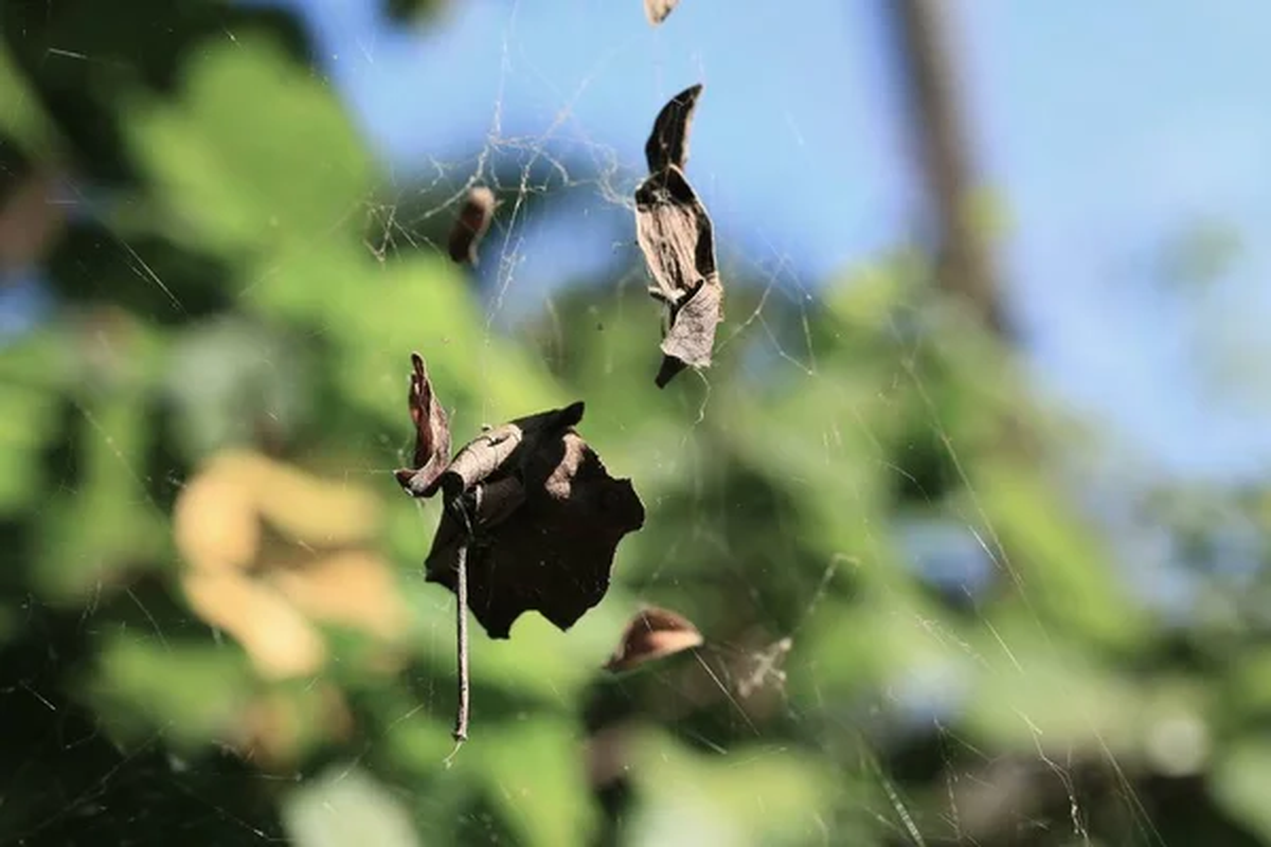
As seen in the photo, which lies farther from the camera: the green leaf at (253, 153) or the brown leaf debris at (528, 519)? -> The green leaf.
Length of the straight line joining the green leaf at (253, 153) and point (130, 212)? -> 3.9 cm.
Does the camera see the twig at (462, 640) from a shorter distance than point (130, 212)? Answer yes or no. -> Yes.
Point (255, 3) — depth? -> 59.5 cm.
